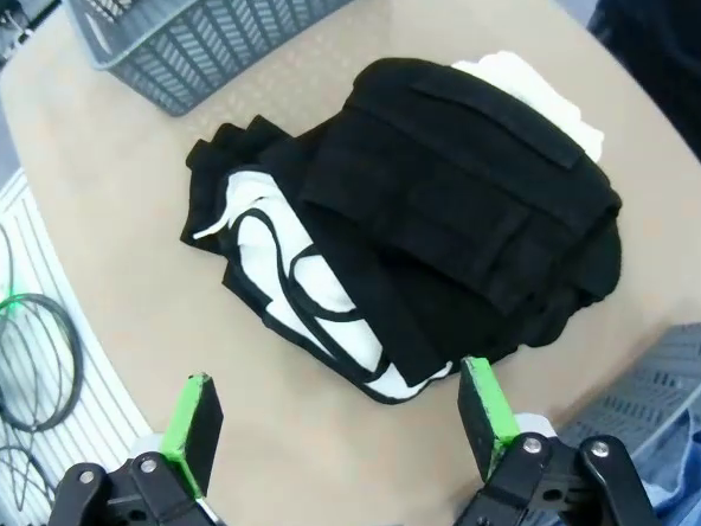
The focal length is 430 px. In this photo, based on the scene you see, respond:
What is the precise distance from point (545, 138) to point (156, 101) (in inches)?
12.85

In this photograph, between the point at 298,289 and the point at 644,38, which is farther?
the point at 644,38

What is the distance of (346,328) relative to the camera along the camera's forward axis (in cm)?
29.6

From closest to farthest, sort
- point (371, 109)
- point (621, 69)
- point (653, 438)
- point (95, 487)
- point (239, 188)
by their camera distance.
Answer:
point (95, 487), point (653, 438), point (371, 109), point (239, 188), point (621, 69)

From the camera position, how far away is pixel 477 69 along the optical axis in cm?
32.4

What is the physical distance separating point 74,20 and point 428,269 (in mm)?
368

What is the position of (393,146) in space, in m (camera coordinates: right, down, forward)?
(0.028, -0.076, 0.273)

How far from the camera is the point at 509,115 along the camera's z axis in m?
0.26

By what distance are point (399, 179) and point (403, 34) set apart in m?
0.20

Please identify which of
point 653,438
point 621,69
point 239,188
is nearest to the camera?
point 653,438

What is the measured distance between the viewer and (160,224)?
1.256 ft

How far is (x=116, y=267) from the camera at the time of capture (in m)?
0.38

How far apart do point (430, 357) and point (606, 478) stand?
0.20m

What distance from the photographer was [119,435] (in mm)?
511

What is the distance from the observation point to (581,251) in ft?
0.90

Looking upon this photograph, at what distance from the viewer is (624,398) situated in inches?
11.06

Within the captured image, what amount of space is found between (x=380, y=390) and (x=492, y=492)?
8.73 inches

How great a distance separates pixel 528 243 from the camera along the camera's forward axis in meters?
0.23

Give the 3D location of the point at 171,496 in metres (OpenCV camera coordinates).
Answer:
(-0.041, 0.053, 0.082)

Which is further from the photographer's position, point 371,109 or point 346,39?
point 346,39

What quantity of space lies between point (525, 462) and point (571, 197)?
0.19 meters

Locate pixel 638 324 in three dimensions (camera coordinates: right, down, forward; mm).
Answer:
(260, 55, 326)

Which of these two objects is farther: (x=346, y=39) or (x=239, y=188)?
(x=346, y=39)
